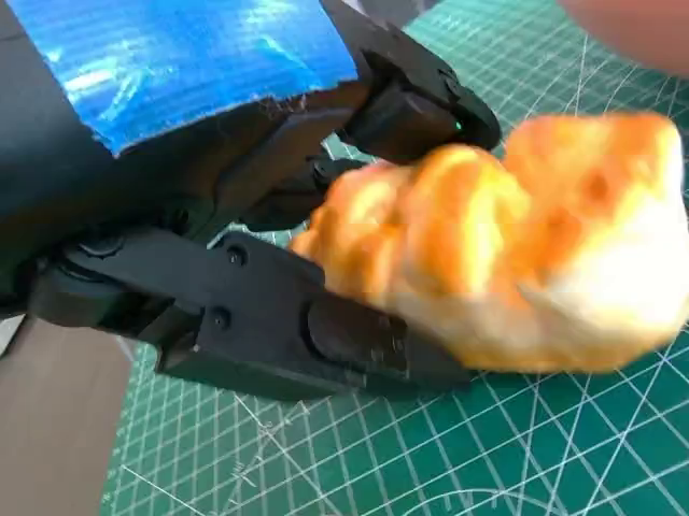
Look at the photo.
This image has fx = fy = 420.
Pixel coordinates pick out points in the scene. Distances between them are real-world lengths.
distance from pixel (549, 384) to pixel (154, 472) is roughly 5.9 in
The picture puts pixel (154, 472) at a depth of 6.6 in.
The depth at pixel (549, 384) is 4.5 in.
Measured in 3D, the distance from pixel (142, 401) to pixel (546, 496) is 6.9 in.
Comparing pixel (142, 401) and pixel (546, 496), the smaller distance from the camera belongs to pixel (546, 496).
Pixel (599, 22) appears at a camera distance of 4.8 in.
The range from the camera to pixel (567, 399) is 4.3 in.
